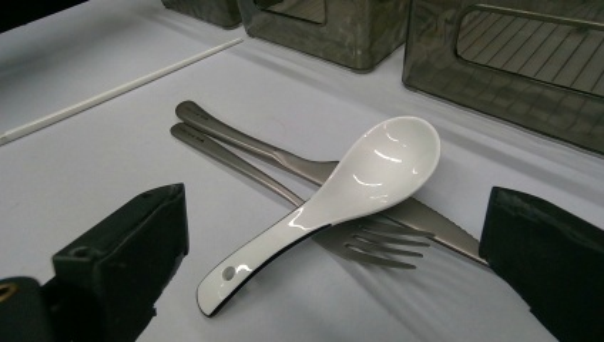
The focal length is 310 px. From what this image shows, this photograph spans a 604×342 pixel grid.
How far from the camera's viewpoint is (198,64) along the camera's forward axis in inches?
11.29

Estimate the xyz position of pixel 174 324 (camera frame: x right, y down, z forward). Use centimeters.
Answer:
(-5.6, 6.7, 13.5)

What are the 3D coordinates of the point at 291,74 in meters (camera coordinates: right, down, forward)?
(-0.008, -0.077, 0.249)

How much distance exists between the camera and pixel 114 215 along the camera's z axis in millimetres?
66

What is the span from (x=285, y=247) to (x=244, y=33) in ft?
0.827

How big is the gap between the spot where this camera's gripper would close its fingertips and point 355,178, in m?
0.042

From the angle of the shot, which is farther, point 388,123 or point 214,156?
point 214,156

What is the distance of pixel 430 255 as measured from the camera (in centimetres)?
13.6

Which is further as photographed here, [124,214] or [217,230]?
[217,230]

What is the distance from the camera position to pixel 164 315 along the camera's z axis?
0.138m

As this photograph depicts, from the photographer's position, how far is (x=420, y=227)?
0.143m

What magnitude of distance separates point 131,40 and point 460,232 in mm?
382

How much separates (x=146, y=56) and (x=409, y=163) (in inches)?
11.63

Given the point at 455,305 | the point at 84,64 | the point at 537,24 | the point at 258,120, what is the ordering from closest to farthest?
the point at 455,305
the point at 258,120
the point at 537,24
the point at 84,64

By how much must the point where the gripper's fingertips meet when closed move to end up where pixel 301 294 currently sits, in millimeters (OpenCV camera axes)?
(-9, 47, 22)

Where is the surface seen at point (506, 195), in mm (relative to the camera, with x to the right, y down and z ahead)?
(49, 6, 74)

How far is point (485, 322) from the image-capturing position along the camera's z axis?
0.116 meters

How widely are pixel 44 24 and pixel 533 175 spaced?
588mm

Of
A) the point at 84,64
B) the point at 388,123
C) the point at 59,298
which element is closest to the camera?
the point at 59,298

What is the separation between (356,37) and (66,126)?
0.800 ft

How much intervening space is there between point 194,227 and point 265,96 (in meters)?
0.115

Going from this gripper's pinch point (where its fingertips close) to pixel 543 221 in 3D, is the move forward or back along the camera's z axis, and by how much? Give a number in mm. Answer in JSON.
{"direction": "back", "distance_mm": 46}

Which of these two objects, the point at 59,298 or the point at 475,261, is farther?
the point at 475,261

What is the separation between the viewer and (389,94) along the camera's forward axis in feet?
0.701

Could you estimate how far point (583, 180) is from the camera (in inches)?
5.89

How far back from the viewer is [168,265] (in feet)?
0.240

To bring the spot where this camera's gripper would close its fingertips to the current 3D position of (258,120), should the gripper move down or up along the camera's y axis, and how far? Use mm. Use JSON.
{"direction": "up", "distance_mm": 42}
